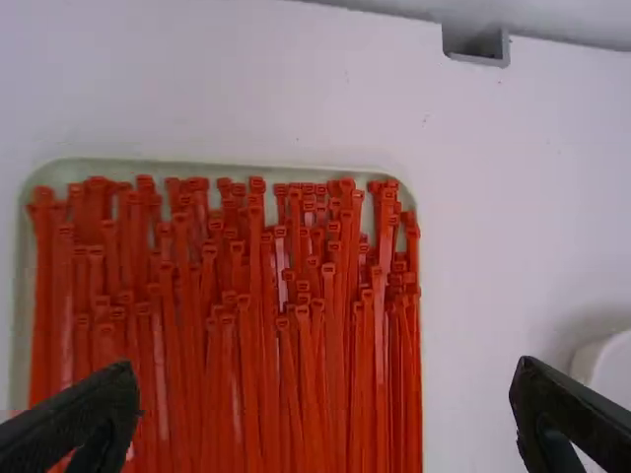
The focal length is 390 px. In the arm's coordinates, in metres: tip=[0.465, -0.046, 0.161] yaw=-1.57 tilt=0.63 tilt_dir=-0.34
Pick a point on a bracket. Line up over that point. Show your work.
Bracket: at (476, 44)
Going straight down, the gripper lands at: (266, 325)
Gap right in the image ≈ 0.192 m
Gap up in the image ≈ 0.249 m
Image right, in the arm's axes = (cos(yaw), sin(yaw)) = (cos(-1.57), sin(-1.57)) = (0.001, -1.000)
Image up, in the arm's axes = (-sin(yaw), cos(yaw)) = (1.000, 0.001)
Move = gap right × image right + gap up × image up = 0.192 × (0.001, -1.000) + 0.249 × (1.000, 0.001) = (0.249, -0.192) m
Goal = tip + move = (0.465, -0.046) + (0.249, -0.192) = (0.714, -0.238) m
Distance to move = √(0.249² + (-0.192)²) = 0.314 m
Lined up before the move (within 0.02 m)? 0.314 ≥ 0.02, so no
